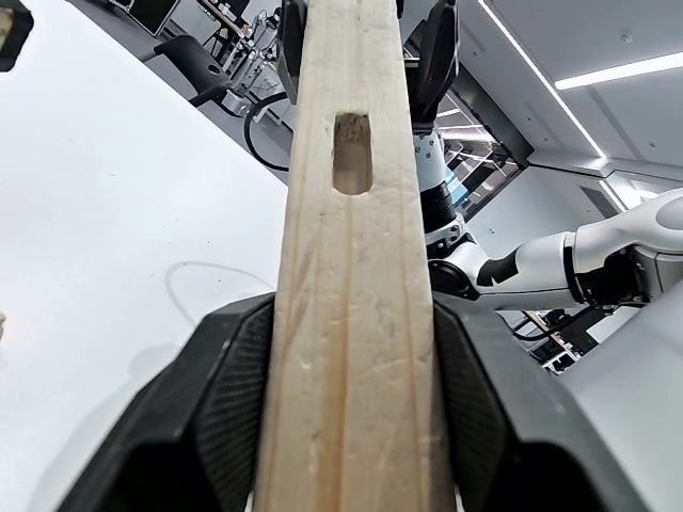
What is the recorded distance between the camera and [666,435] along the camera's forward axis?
14.3cm

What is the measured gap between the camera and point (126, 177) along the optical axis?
325 mm

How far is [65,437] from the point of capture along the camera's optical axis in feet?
0.499

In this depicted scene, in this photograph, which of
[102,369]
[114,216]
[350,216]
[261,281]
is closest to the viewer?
[350,216]

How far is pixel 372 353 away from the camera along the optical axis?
0.074 metres

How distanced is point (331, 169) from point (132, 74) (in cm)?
62.4

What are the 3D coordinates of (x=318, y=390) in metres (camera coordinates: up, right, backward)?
(-0.025, -0.006, -0.071)

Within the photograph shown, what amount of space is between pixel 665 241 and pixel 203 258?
1.220 ft

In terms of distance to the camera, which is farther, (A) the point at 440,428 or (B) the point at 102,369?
(B) the point at 102,369

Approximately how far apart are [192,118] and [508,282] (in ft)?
1.848

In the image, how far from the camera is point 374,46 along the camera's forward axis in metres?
0.125

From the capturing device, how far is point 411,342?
0.075 metres

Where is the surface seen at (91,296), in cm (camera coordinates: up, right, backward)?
(-1.1, -16.9, -21.3)

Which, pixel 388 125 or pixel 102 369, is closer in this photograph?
pixel 388 125

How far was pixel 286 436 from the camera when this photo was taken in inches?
2.65

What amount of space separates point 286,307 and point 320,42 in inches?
4.31

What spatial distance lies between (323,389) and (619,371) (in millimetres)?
183

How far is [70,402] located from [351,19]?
0.224m

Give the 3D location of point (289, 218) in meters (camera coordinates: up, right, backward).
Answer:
(0.017, -0.016, -0.090)

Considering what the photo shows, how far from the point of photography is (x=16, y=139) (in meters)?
0.260

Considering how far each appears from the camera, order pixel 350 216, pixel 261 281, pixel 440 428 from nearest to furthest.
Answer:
1. pixel 440 428
2. pixel 350 216
3. pixel 261 281

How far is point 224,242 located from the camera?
365mm

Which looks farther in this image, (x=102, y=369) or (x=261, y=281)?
(x=261, y=281)
